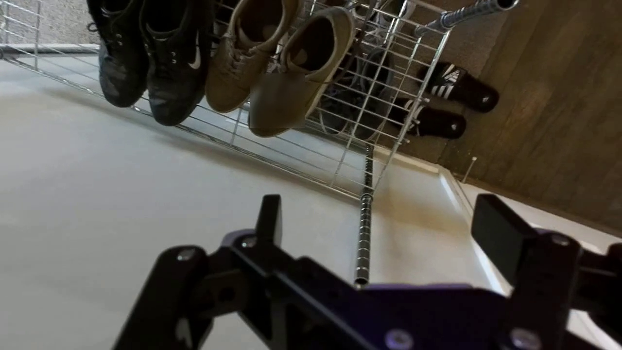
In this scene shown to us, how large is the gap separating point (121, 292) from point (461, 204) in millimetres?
920

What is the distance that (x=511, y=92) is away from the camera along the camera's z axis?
1.193 m

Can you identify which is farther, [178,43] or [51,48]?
[51,48]

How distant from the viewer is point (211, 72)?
676mm

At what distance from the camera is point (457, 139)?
129.9 centimetres

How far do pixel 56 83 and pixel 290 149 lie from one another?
0.591m

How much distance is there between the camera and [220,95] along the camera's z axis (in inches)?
27.26

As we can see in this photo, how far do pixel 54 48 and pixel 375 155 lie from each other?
1017mm

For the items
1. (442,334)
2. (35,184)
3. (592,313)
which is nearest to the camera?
(442,334)

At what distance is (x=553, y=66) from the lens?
1.144 metres

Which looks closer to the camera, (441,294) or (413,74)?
(441,294)

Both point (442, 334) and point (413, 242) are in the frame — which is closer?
point (442, 334)

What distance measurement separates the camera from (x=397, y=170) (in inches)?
46.29

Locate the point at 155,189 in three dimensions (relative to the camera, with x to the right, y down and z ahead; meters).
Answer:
(-0.268, 0.023, 0.606)

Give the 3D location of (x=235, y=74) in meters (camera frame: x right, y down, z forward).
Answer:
(-0.142, -0.184, 0.647)

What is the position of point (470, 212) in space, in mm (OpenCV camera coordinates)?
(449, 105, 1021)

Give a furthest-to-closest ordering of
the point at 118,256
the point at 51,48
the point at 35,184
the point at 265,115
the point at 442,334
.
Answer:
the point at 51,48 > the point at 265,115 > the point at 35,184 > the point at 118,256 > the point at 442,334

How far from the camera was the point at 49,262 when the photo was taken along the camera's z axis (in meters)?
0.413

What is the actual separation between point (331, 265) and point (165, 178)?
337 mm

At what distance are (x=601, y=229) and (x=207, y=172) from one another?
4.804 feet

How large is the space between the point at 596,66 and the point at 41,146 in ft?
4.876

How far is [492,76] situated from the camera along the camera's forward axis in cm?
117.5

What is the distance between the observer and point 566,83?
1161 millimetres
